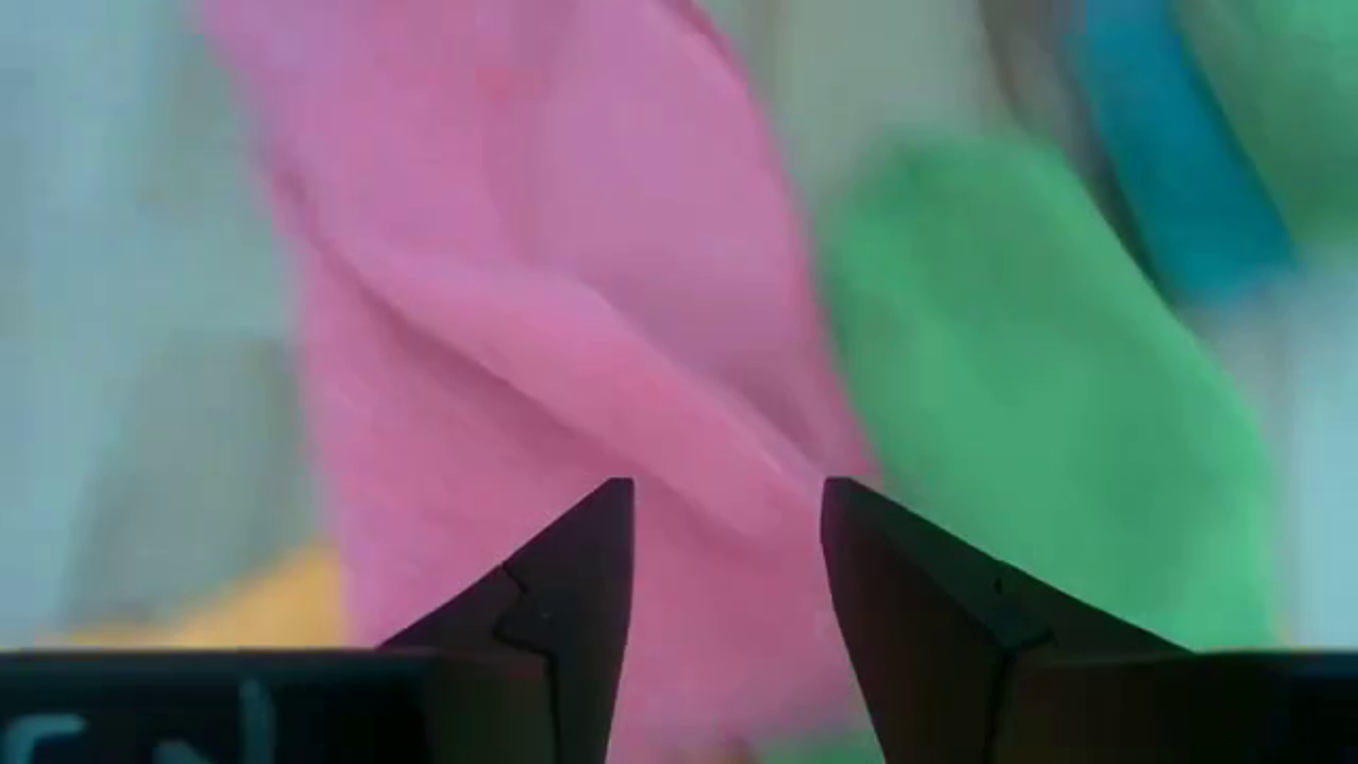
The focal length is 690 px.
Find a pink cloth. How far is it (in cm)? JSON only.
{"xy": [497, 98], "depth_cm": 22.8}
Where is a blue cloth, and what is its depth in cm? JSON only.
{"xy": [1210, 221], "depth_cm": 18.3}
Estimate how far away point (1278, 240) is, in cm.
16.9
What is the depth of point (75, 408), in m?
0.209
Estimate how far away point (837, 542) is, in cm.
10.0
